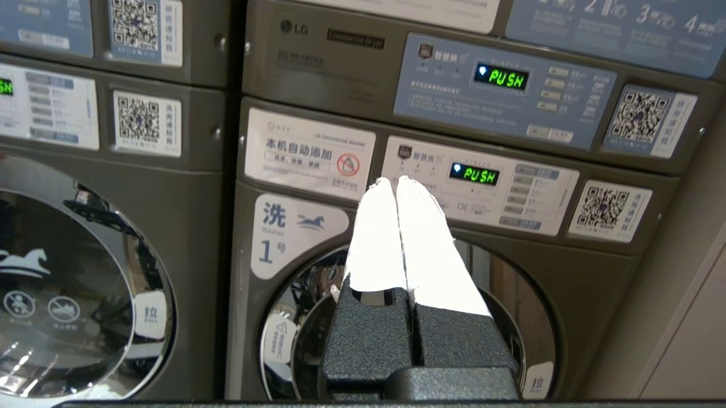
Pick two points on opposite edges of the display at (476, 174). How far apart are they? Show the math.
Actual size ≈ 7.1 cm
Edge pixels: (450, 169), (498, 178)
Size in the image = √((498 − 450)² + (178 − 169)²) = 49 px
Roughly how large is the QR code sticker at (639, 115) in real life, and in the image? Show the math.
Actual size ≈ 6.6 cm
Edge pixels: (632, 140), (647, 91)
Size in the image = √((647 − 632)² + (140 − 91)²) = 51 px
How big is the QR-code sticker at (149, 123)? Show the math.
Actual size ≈ 9.7 cm
Edge pixels: (114, 119), (180, 128)
Size in the image = √((180 − 114)² + (128 − 119)²) = 67 px
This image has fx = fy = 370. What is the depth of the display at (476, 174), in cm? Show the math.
Depth = focal length × actual size / size in the image = 370 × 7.1 / 49 = 53.6 cm
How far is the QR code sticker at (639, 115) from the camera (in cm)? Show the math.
Depth = focal length × actual size / size in the image = 370 × 6.6 / 51 = 47.9 cm
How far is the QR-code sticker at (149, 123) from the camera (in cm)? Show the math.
Depth = focal length × actual size / size in the image = 370 × 9.7 / 67 = 53.6 cm
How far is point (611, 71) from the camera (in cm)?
48.4
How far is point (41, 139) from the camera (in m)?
0.557
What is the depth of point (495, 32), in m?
0.468
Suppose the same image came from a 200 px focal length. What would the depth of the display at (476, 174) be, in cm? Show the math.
Depth = focal length × actual size / size in the image = 200 × 7.1 / 49 = 29.0 cm
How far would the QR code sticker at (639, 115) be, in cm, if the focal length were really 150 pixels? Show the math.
Depth = focal length × actual size / size in the image = 150 × 6.6 / 51 = 19.4 cm
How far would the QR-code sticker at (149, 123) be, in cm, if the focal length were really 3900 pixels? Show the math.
Depth = focal length × actual size / size in the image = 3900 × 9.7 / 67 = 564.6 cm
